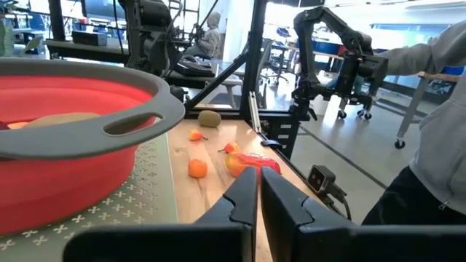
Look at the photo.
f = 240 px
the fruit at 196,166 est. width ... 39mm
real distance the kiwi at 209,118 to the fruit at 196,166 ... 277mm
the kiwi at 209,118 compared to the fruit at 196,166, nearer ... the fruit
